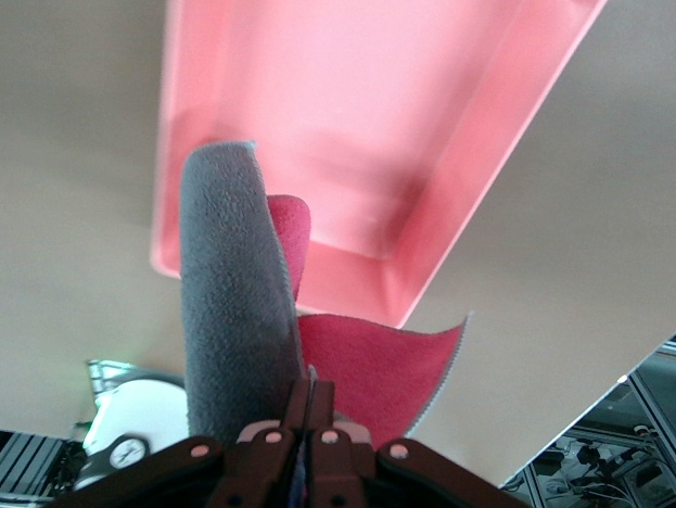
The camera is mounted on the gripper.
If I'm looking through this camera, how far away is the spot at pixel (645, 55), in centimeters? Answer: 34.5 centimeters
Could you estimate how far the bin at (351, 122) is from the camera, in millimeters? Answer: 394 millimeters
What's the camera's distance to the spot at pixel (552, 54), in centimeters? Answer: 27.4 centimeters
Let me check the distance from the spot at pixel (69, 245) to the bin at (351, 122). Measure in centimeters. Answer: 36.7 centimeters
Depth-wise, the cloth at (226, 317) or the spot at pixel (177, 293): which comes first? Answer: The cloth at (226, 317)
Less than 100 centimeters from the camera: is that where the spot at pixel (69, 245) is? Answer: Yes
